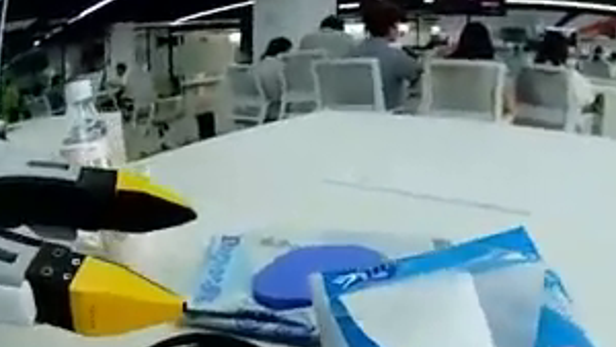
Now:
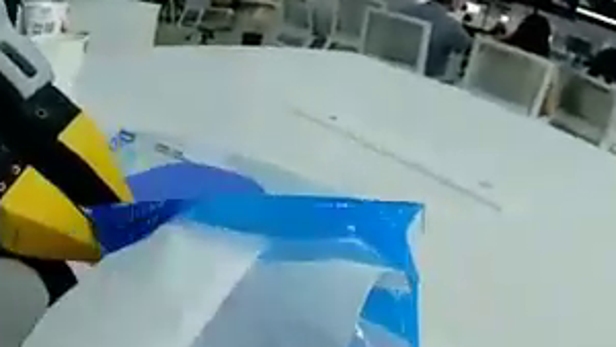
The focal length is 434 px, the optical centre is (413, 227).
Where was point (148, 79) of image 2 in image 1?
[183, 186]
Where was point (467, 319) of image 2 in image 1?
[571, 297]
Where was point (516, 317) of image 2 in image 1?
[599, 286]
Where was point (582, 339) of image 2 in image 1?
out of view
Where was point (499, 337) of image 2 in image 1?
[597, 302]
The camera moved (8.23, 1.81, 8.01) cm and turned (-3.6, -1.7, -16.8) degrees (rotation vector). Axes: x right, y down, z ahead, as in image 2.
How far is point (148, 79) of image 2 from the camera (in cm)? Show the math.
Match in image 1: (183, 186)
Lens distortion: too large to triangulate
Depth by eye ~ 49.2 cm
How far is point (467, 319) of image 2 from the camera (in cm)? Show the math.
Match in image 1: (571, 297)
Lens distortion: too large to triangulate
Depth by eye ~ 23.0 cm
